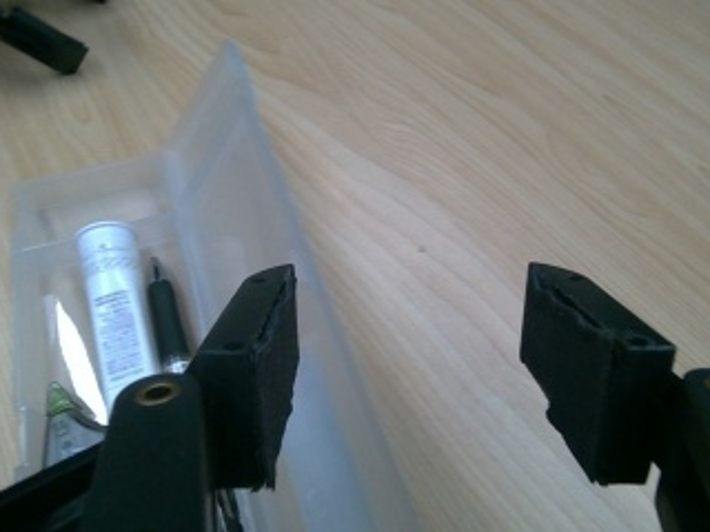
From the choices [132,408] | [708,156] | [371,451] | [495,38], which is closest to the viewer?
[132,408]

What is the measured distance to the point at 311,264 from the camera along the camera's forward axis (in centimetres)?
23.7

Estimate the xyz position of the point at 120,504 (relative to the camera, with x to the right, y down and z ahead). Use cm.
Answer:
(-2.5, 2.5, 5.1)

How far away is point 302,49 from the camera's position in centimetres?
33.0

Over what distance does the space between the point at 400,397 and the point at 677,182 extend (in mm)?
214

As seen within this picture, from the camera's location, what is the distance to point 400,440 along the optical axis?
7.75 inches

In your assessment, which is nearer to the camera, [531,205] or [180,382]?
[180,382]

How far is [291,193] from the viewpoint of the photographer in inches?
10.36

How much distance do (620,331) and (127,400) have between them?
72mm

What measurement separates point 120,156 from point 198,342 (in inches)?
5.03

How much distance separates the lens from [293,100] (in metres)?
0.302

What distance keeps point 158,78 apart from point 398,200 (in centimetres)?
17.7

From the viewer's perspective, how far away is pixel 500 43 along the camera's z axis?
34.4cm

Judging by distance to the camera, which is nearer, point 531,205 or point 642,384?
point 642,384

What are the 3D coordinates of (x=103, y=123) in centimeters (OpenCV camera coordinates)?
(-14.8, -8.4, 28.7)

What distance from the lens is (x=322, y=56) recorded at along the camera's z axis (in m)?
0.327

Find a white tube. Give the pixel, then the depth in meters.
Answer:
[116,300], 0.204 meters

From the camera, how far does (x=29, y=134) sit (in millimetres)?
280

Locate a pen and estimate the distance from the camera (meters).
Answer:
(167, 318), 0.210 meters
